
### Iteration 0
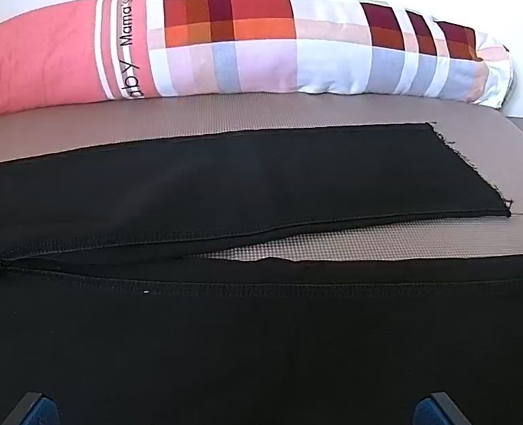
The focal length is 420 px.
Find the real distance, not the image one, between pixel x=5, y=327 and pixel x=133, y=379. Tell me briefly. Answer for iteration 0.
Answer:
Roughly 0.118 m.
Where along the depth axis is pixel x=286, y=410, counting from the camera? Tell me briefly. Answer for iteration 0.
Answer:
Around 0.229 m.

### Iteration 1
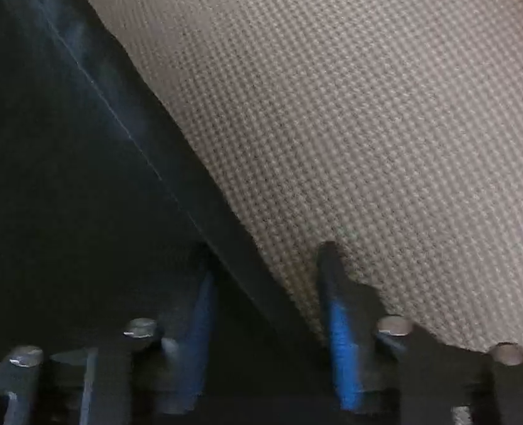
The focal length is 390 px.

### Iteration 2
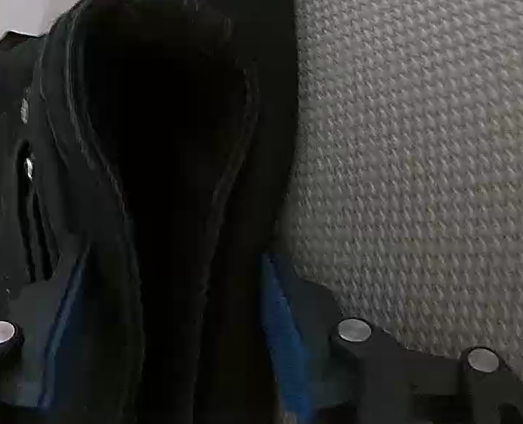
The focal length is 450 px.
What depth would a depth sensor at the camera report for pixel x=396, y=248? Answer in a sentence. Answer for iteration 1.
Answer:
Its depth is about 0.108 m.
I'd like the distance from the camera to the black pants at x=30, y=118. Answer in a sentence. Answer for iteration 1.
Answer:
It's roughly 0.146 m from the lens.

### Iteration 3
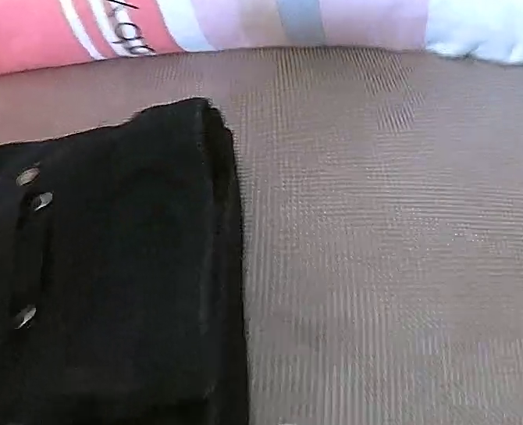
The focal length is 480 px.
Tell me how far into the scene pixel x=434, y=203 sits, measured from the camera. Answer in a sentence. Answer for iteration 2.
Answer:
Its depth is about 0.102 m.
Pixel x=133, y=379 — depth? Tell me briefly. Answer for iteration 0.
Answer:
0.244 m from the camera.
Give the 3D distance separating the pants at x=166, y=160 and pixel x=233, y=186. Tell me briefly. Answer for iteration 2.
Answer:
roughly 0.019 m
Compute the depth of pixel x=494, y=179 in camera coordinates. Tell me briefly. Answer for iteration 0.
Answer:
Somewhere near 0.457 m.
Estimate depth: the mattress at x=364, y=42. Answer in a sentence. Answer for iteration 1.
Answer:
Its depth is about 0.110 m.
